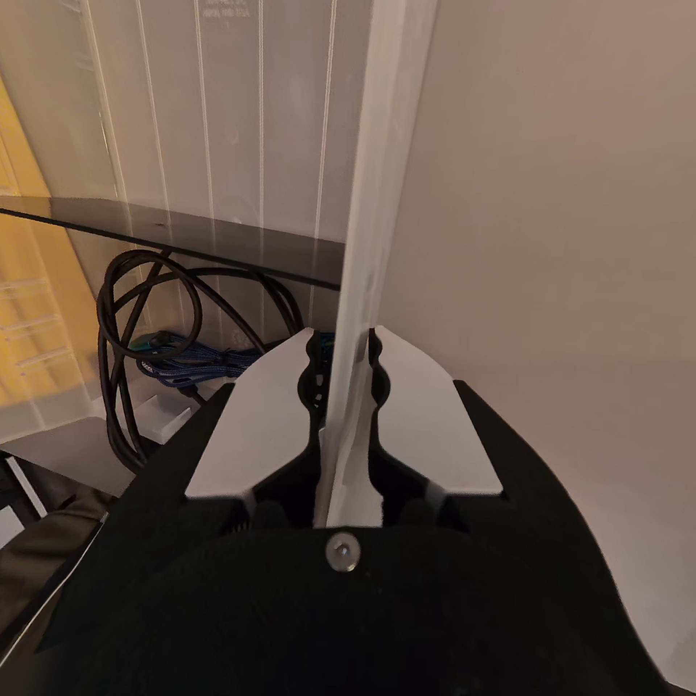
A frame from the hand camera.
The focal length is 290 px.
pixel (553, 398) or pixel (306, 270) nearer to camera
pixel (306, 270)
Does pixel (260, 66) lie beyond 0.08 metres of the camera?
yes
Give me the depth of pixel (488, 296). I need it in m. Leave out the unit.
0.146
